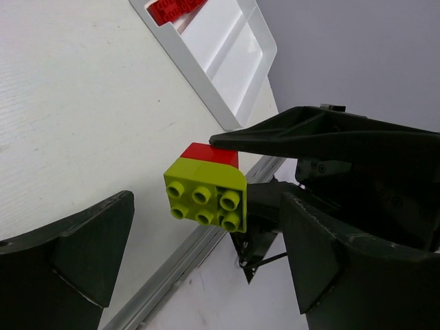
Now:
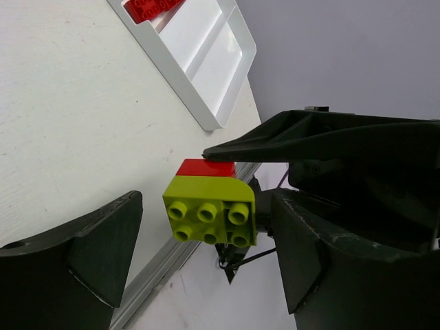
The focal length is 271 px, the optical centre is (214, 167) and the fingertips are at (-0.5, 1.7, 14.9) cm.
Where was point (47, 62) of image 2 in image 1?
[76, 64]
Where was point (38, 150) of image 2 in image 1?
[66, 147]
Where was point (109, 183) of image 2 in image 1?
[131, 179]
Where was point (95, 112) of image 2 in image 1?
[119, 111]
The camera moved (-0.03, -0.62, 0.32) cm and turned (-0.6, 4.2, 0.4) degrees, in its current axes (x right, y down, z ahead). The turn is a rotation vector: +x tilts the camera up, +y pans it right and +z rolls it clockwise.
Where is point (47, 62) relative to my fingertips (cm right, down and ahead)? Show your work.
Match in image 1: (76, 64)
Lens distortion: small
Corrected for the turn = (76, 64) rotated by (0.6, -4.2, -0.4) degrees = (49, 57)
Shift in y = 57 - 62 = -5 px, too small to triangulate
Depth by eye ≈ 27.2 cm
Right of the camera ≈ -17.0 cm
Down from the camera ≈ -10.7 cm
Offset = (right, down, depth) - fingertips = (-17.0, -10.7, 27.2) - (-0.5, 1.7, 14.9) = (-16.5, -12.4, 12.3) cm
If I closed now, would that point be between the fingertips? no
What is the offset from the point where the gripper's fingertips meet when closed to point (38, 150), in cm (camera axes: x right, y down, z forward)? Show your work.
Match in image 1: (66, 147)
Lens distortion: small
Corrected for the turn = (66, 147) rotated by (0.6, -4.2, -0.4) degrees = (39, 144)
Shift in y = 144 - 150 = -6 px, too small to triangulate
Depth by eye ≈ 25.9 cm
Right of the camera ≈ -17.1 cm
Down from the camera ≈ -1.6 cm
Offset = (right, down, depth) - fingertips = (-17.1, -1.6, 25.9) - (-0.5, 1.7, 14.9) = (-16.6, -3.3, 11.0) cm
If I closed now, would that point be between the fingertips? no
